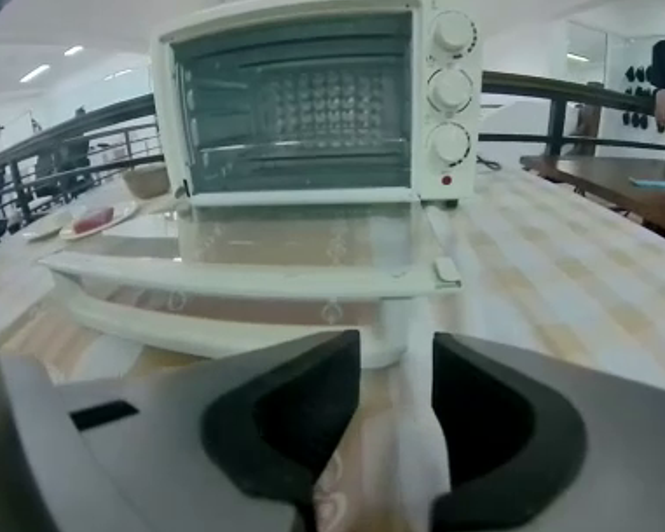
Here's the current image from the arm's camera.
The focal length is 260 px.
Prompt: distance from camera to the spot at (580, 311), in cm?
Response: Around 14.4 cm.

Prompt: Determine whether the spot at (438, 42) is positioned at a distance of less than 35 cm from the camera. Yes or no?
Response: yes

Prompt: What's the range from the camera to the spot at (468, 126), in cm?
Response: Approximately 24.3 cm.

